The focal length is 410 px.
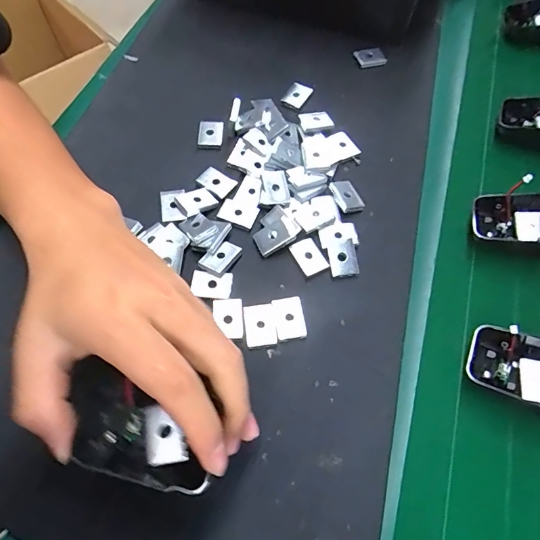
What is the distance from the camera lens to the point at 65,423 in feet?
0.633

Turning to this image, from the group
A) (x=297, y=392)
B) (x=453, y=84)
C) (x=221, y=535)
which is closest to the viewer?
(x=221, y=535)

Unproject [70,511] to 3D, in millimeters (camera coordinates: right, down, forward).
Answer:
(-110, 133, 224)

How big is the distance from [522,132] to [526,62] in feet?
0.708

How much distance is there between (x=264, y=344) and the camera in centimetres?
26.9

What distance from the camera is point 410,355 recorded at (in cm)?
27.2

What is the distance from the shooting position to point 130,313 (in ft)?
0.600

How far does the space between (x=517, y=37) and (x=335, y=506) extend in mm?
538

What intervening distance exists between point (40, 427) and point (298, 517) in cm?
14.2

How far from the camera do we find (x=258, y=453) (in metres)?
0.239

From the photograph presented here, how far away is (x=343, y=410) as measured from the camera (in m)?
0.252

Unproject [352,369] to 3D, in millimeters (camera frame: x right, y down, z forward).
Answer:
(53, 65, 263)

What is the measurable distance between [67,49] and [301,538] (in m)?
1.474

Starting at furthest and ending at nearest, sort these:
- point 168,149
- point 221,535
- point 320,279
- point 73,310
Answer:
point 168,149
point 320,279
point 221,535
point 73,310

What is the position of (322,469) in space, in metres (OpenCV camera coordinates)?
(0.030, 0.115, 0.235)

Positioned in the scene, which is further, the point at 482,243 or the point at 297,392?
the point at 482,243

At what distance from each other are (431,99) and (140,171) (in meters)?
0.292

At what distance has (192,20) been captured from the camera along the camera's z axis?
43.5 cm

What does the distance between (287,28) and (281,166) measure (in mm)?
205

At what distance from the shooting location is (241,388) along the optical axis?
198 millimetres

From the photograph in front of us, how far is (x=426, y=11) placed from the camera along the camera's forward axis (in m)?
0.476

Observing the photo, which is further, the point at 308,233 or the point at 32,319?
the point at 308,233

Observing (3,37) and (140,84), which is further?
(140,84)
